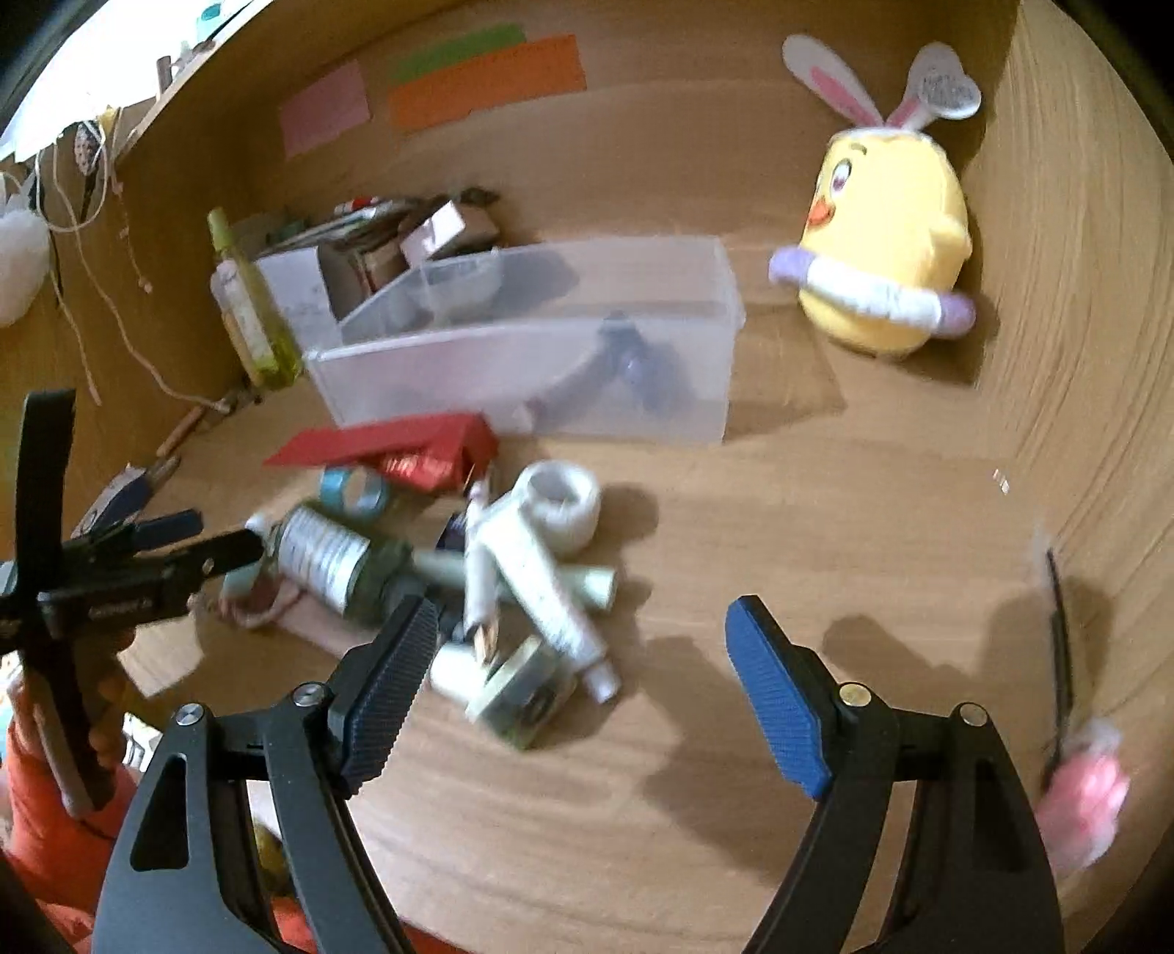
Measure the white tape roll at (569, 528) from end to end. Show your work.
Physical size ~ 4.2 cm
Edge pixels: (535, 463), (590, 540)
Size in pixels = sqrt((590 - 535)**2 + (540 - 463)**2) = 95 px
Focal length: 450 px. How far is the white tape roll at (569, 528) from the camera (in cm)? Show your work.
Distance = focal length * physical size / size in pixels = 450 * 4.2 / 95 = 19.9 cm
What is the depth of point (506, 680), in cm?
13.3
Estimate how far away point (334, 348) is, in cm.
23.7
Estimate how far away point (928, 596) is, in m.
0.148
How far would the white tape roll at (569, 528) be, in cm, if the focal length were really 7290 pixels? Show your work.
Distance = focal length * physical size / size in pixels = 7290 * 4.2 / 95 = 322.3 cm
